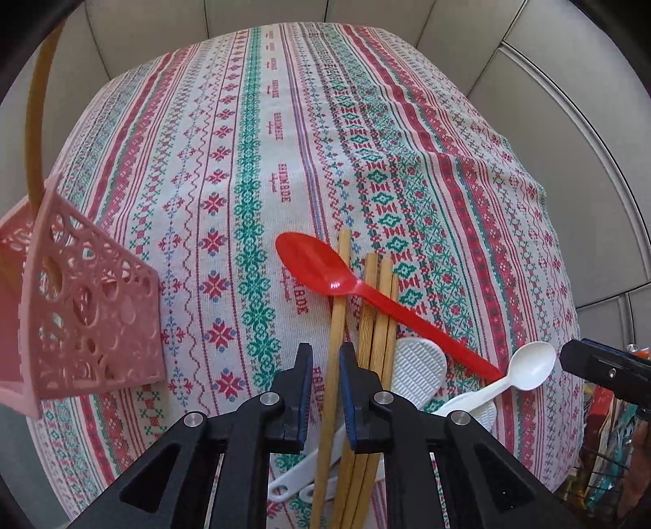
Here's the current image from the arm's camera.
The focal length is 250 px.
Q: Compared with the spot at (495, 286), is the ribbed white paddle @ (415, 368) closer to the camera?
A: yep
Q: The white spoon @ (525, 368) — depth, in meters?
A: approx. 0.137 m
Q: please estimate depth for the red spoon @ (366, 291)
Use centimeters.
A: approx. 13.1 cm
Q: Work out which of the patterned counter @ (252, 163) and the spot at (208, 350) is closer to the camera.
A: the spot at (208, 350)
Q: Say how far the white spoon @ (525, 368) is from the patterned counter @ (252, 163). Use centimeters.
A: approx. 25.8 cm
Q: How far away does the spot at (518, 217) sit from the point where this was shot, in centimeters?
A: approx. 18.3 cm
